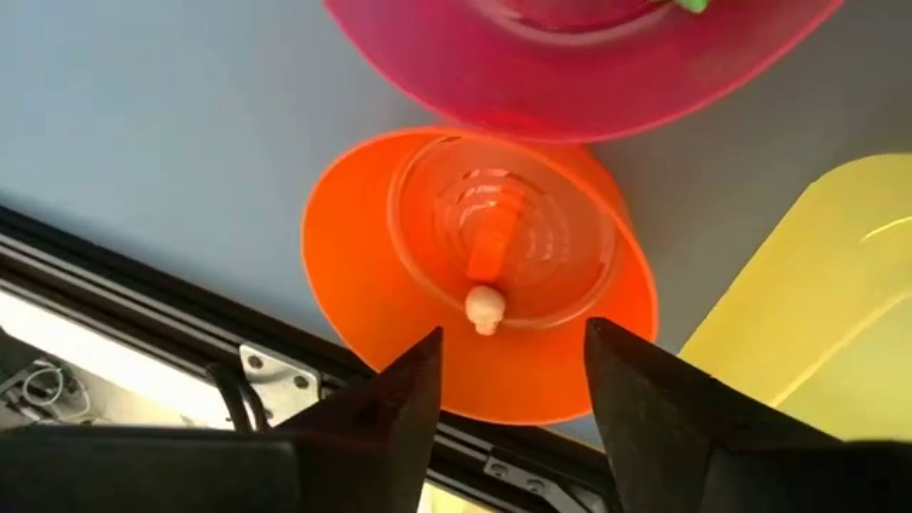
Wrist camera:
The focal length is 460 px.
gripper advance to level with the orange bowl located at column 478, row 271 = 0.087 meters.
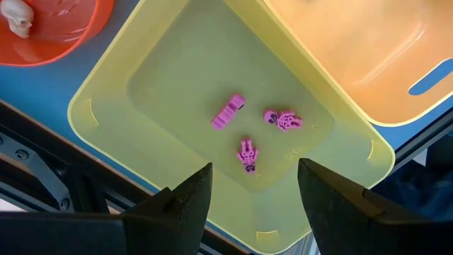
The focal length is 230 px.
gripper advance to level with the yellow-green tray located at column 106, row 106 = 0.065 meters.
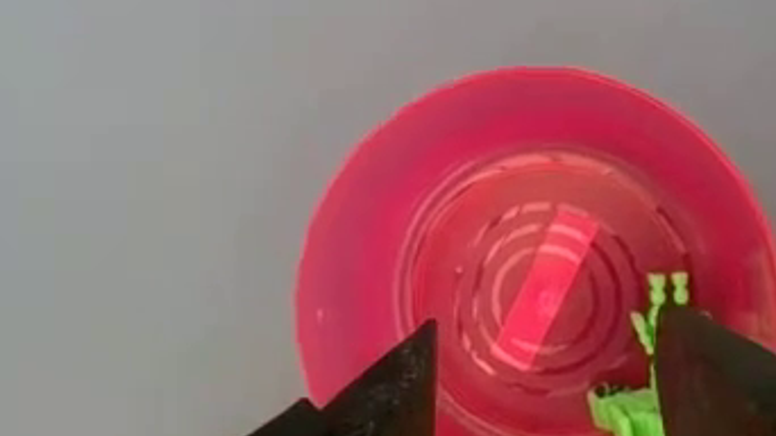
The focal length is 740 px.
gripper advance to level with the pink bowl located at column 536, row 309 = 0.097 meters.
